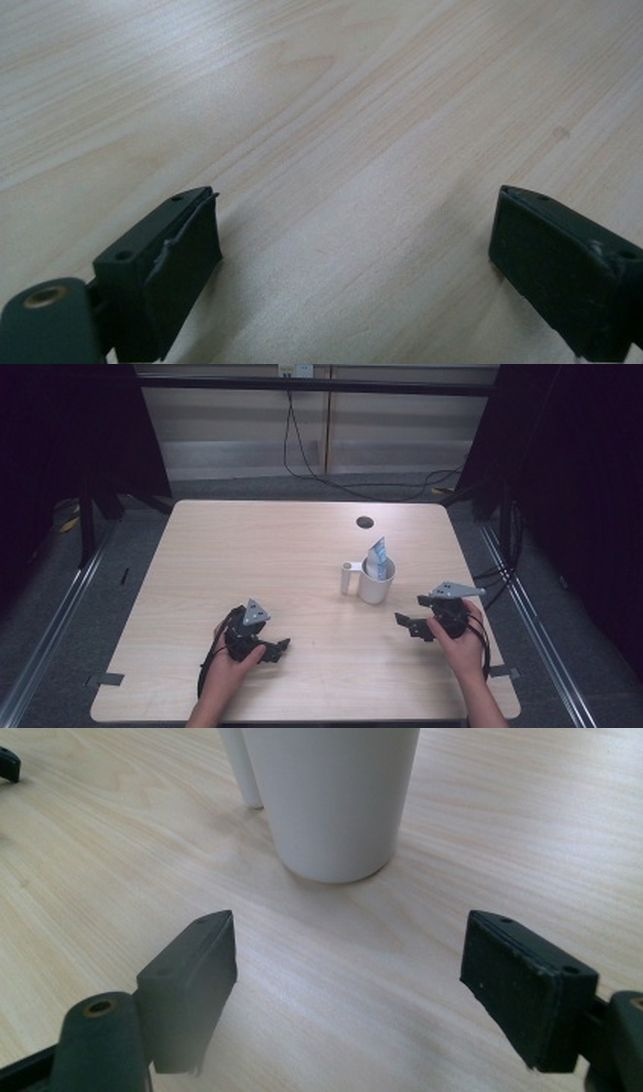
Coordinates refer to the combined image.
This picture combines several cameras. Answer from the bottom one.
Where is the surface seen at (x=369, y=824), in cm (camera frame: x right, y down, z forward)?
(2.2, -3.9, 14.8)

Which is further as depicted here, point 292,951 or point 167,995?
point 292,951

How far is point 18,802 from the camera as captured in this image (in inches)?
9.82

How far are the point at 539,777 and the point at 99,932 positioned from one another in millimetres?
289

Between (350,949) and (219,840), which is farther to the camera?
(219,840)

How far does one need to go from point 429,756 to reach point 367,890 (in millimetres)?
138

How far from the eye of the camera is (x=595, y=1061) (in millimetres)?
64

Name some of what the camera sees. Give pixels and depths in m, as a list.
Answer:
- mug (334, 796): 0.133 m

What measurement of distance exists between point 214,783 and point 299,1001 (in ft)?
0.594

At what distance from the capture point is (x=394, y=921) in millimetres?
164

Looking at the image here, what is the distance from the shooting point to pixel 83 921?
17.9 centimetres

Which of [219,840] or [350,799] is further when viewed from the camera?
[219,840]

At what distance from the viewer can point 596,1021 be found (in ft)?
0.208

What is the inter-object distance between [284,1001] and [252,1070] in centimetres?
3.0

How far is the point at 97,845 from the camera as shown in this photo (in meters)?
0.214

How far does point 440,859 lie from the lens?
18.5 centimetres

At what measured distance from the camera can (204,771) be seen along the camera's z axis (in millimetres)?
254

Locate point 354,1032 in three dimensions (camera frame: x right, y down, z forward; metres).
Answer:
(0.014, 0.050, 0.135)
